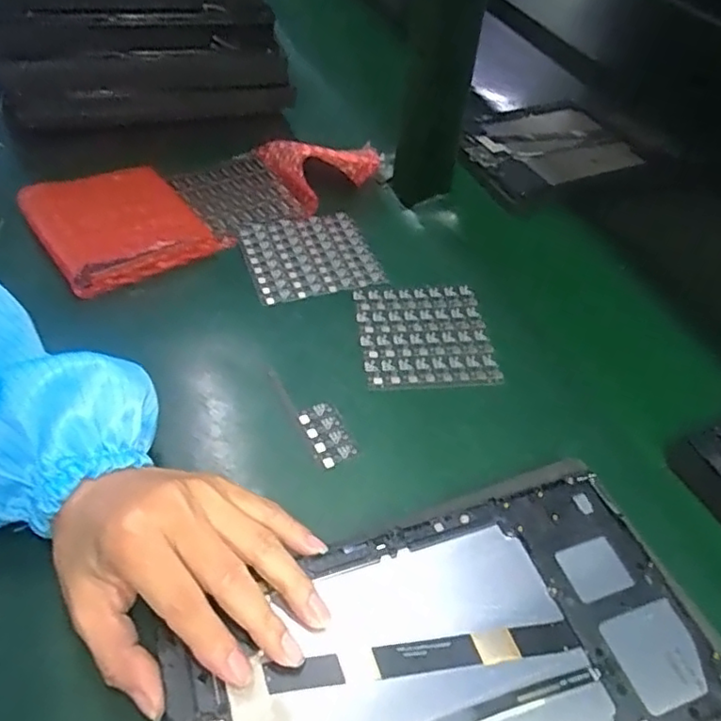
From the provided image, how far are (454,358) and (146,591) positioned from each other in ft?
0.851

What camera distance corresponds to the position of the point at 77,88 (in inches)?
21.10

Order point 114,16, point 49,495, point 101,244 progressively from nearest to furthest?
1. point 49,495
2. point 101,244
3. point 114,16

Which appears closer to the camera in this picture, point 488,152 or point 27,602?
point 27,602

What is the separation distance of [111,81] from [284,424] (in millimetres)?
365

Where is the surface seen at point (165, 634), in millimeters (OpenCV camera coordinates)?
(-86, 121, 275)

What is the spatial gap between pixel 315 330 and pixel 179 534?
0.212m

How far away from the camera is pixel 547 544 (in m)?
0.321

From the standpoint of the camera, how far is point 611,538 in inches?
12.79

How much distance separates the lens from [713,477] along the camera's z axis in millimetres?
373

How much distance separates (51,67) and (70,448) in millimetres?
368

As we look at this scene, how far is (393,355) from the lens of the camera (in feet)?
1.450

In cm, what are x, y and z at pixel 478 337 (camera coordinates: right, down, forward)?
(8.7, -1.7, 45.8)

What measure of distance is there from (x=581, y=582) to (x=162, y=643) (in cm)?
19.9

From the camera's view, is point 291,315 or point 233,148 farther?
point 233,148

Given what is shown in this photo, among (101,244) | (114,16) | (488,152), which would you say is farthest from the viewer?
(488,152)

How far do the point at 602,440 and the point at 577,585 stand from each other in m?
0.123

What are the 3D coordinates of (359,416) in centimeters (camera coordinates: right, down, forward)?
(-0.1, 3.7, 40.8)

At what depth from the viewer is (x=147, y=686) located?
0.262 meters

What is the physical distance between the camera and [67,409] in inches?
12.77

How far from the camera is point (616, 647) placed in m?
0.288

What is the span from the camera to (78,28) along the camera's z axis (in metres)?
0.522

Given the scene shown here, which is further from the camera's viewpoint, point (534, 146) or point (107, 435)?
point (534, 146)
